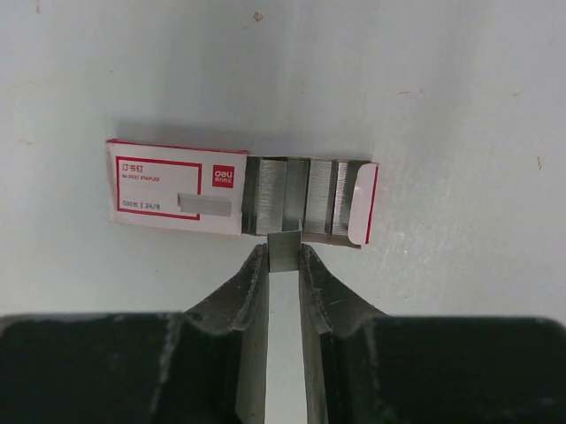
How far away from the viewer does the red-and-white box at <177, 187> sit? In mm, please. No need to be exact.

Depth: 158 mm.

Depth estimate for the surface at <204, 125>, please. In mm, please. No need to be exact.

162 mm from the camera.

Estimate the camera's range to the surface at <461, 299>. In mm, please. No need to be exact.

The camera is 166 mm from the surface at <461, 299>.

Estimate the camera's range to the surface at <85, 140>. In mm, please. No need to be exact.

169 mm or so.

